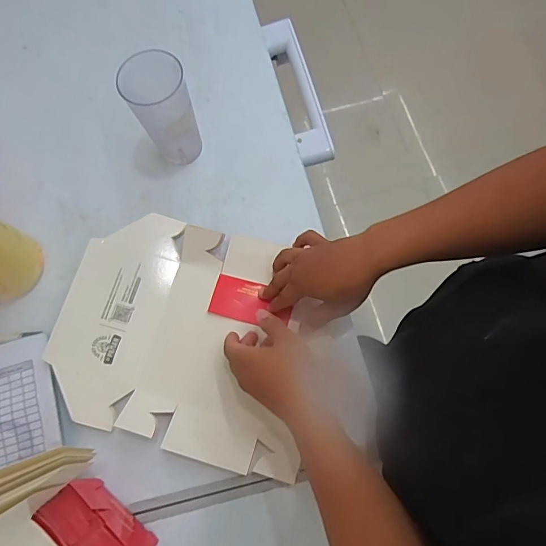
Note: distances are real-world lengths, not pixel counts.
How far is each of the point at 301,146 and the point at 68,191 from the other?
36.1 centimetres

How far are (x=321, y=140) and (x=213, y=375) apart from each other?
15.57 inches

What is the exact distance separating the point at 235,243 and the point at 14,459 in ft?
1.246

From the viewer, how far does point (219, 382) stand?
1.779 feet

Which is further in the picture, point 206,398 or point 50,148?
point 50,148

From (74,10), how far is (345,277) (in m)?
0.686

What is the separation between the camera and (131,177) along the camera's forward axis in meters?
0.629

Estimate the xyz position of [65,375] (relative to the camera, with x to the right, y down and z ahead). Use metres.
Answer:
(-0.264, 0.130, 0.533)

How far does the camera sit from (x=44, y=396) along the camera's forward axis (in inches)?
20.83

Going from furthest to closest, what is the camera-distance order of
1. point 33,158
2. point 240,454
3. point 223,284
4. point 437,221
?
point 33,158 → point 223,284 → point 240,454 → point 437,221

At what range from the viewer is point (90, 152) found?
647mm

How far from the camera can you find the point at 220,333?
559 millimetres

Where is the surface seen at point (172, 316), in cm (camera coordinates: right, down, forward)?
(-13.6, 5.9, 56.9)

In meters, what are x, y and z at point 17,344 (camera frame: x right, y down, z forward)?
(-0.338, 0.095, 0.556)

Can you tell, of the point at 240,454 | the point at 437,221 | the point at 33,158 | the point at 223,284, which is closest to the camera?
the point at 437,221

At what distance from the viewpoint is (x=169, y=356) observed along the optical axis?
1.812 feet

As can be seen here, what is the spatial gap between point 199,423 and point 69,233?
1.097 feet

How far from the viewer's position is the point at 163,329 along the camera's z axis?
1.847ft

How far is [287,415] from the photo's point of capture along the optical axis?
441 millimetres

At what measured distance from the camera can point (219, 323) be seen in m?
0.563

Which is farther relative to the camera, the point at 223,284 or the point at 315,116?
the point at 315,116

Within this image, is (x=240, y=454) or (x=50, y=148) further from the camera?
(x=50, y=148)

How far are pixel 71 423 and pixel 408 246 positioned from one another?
45.3 centimetres
